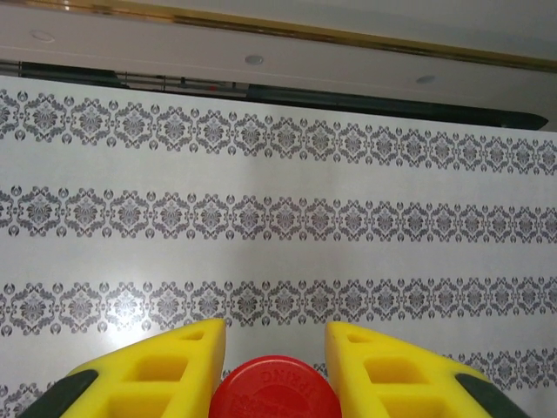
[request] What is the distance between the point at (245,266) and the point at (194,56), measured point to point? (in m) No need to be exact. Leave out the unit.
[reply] 2.40
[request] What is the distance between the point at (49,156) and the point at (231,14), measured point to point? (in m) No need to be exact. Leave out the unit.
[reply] 1.98
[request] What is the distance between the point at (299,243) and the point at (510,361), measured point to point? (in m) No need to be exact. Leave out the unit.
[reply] 0.46
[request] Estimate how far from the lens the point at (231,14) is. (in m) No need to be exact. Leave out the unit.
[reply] 2.10
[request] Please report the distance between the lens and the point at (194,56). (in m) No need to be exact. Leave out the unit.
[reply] 2.53
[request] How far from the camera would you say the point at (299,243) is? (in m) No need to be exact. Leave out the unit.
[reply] 0.56
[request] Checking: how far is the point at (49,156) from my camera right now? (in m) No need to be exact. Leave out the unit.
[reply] 0.49
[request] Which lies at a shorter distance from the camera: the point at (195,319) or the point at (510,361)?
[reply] point at (195,319)
